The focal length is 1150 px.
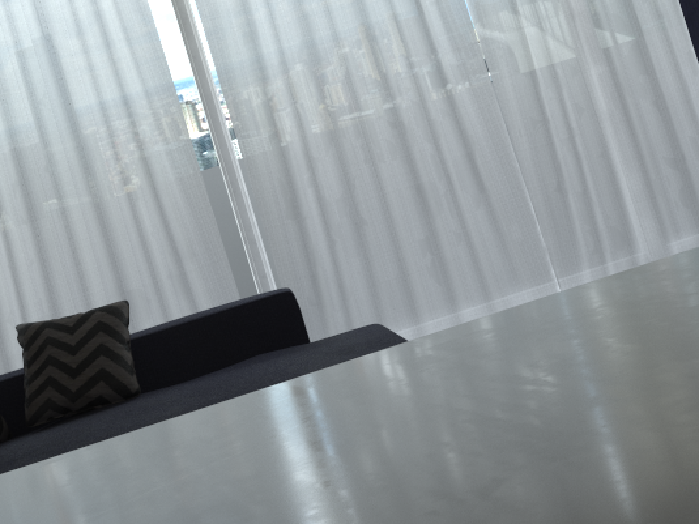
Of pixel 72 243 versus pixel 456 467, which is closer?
pixel 456 467

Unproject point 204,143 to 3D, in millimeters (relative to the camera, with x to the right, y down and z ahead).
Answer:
(-622, -506, 4915)

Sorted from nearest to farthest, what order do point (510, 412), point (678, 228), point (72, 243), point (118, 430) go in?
point (510, 412) → point (118, 430) → point (72, 243) → point (678, 228)

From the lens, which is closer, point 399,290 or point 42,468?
point 42,468

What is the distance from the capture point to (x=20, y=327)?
13.6 feet

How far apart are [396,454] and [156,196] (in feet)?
14.4

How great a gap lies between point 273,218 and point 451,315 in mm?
838

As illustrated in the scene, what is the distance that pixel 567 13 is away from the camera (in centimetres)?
490

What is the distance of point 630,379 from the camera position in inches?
17.8

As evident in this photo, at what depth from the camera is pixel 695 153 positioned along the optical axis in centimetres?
506

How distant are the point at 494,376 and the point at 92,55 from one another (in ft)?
14.6

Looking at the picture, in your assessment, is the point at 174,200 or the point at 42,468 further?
the point at 174,200

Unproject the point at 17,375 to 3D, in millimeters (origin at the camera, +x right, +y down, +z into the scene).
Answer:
(-1173, 399, 4123)

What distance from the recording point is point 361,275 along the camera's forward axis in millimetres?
4871

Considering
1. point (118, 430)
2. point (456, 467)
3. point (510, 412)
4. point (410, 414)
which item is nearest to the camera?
point (456, 467)

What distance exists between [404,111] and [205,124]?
0.85 meters

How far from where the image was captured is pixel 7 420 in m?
4.12

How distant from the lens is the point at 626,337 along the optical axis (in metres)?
0.52

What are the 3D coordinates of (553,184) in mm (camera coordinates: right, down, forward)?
(862, -330, 4950)

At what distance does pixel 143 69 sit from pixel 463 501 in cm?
456

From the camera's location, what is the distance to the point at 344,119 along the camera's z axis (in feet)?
15.9

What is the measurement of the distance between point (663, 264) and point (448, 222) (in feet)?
14.0

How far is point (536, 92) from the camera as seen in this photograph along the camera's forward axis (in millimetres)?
4888
